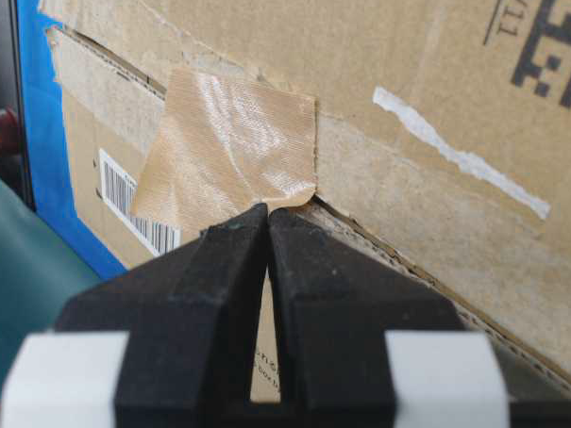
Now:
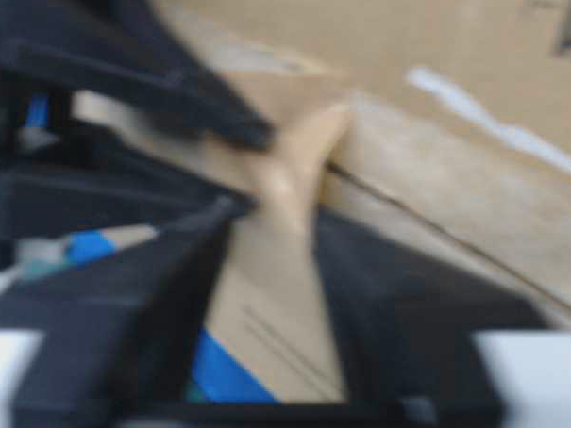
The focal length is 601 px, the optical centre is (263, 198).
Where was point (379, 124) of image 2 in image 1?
[340, 143]
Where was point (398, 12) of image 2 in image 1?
[364, 34]
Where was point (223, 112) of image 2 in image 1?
moved
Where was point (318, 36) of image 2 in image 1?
[287, 52]
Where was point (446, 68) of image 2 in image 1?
[406, 92]
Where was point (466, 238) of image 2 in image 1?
[416, 260]
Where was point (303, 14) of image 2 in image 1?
[275, 30]
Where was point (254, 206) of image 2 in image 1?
moved
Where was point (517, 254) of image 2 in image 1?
[463, 279]
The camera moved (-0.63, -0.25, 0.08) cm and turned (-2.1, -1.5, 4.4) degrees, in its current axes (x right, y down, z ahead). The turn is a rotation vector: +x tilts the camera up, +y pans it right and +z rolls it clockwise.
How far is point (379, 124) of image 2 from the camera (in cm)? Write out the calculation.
Same point in image 1: (340, 143)
Lens distortion: small
Without the rotation = (340, 143) rotated by (2.1, 1.5, -4.4) degrees = (351, 114)
Parallax in x = 351 - 379 = -28 px
Pixels from centre = 351 - 263 = 88 px
Depth = (focal length * move right - pixels from centre * move ahead) / parallax = (601 * (-0.63) - 88 * 0.08) / (-28) = (-378.63 - 7.04) / (-28) = -385.67 / (-28) = 13.8 cm
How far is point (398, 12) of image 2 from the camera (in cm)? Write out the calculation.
Same point in image 1: (364, 34)
Lens distortion: small
Without the rotation = (364, 34) rotated by (2.1, 1.5, -4.4) degrees = (367, 1)
Parallax in x = 367 - 398 = -31 px
Pixels from centre = 367 - 263 = 104 px
Depth = (focal length * move right - pixels from centre * move ahead) / parallax = (601 * (-0.63) - 104 * 0.08) / (-31) = (-378.63 - 8.32) / (-31) = -386.95 / (-31) = 12.5 cm
